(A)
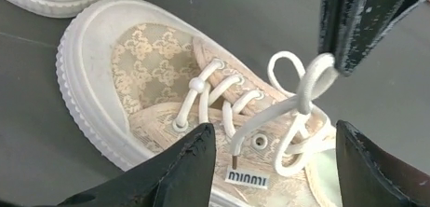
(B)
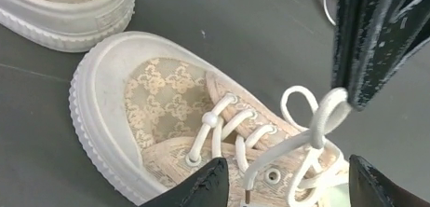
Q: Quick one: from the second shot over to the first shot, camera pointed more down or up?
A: down
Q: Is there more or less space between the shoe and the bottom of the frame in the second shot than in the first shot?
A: less
